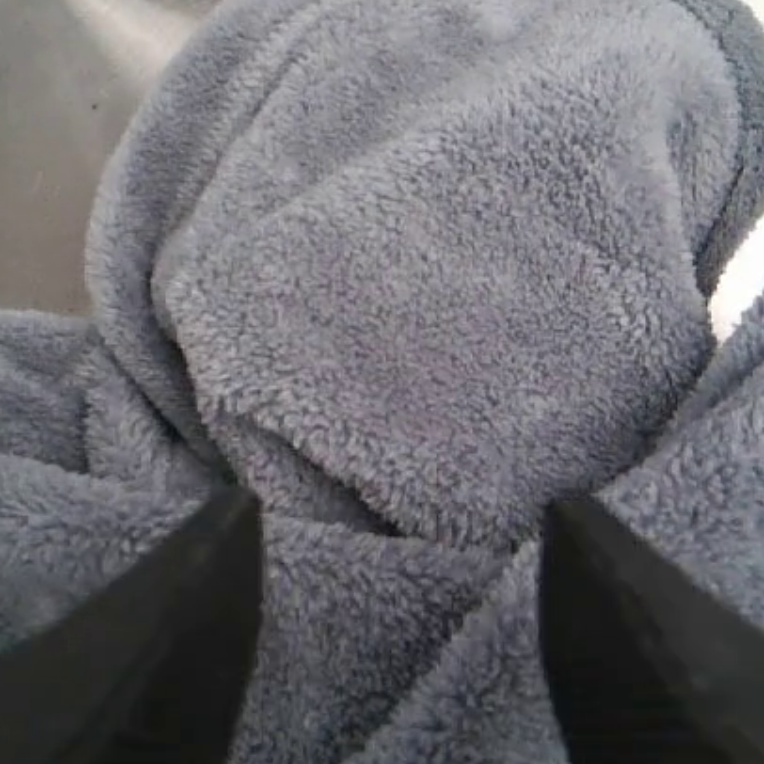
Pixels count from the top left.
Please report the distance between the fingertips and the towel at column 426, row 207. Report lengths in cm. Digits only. 8.7
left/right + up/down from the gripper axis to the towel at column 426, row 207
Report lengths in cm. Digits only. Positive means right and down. (0.6, -3.5)
